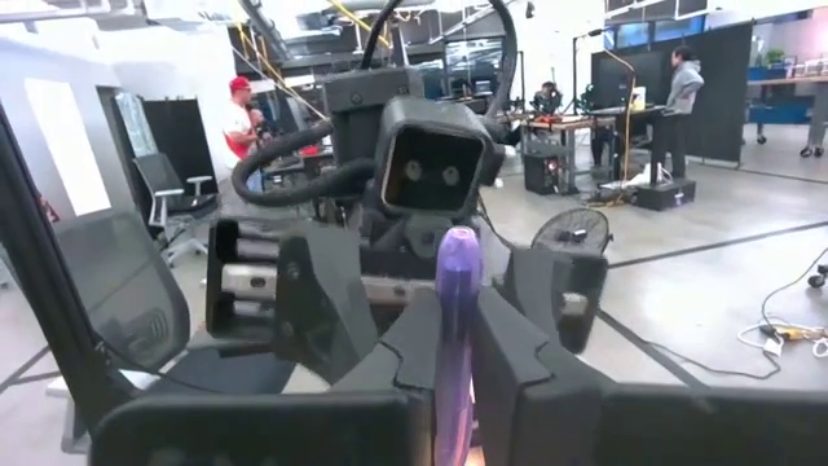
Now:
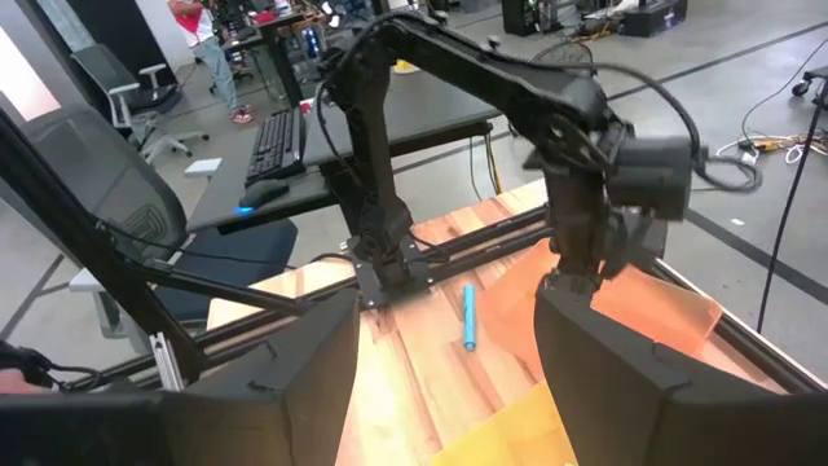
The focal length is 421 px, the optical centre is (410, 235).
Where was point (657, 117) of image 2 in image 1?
[671, 289]
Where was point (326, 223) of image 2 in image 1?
hidden
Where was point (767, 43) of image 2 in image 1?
[776, 232]
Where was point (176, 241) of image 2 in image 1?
[172, 350]
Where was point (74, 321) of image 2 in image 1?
[37, 419]
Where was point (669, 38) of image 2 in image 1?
[679, 214]
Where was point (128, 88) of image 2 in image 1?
[173, 193]
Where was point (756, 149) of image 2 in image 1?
[779, 336]
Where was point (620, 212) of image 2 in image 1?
hidden
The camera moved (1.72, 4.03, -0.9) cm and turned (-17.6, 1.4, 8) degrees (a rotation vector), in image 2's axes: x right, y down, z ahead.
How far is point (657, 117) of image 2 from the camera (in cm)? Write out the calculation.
Match in image 1: (671, 289)
Lens distortion: small
Without the rotation = (671, 289) rotated by (17.6, -1.4, -8) degrees = (658, 122)
Parallax in y = 122 − 117 = 5 px, too small to triangulate
Depth ≈ 281.7 cm
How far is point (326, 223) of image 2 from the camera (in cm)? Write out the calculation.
Match in image 1: hidden, so can't triangulate
Depth ≈ 241.0 cm
